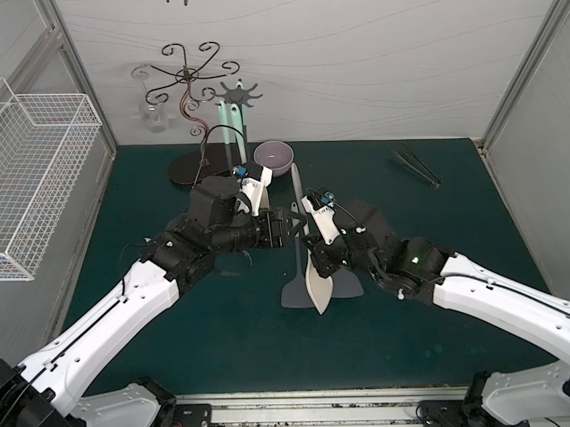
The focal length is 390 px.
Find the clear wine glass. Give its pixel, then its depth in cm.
(151, 114), 100.7 cm
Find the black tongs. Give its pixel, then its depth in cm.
(427, 175), 115.9 cm
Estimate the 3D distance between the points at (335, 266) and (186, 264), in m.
0.27
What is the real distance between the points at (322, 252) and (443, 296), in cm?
20.9
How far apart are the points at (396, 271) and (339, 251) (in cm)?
11.8
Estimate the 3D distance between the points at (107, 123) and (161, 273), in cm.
82.5
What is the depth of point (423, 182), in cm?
116.2
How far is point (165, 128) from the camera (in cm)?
105.9
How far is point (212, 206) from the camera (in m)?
0.55
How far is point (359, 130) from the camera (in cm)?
118.8
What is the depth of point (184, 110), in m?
1.01
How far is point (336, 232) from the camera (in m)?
0.56
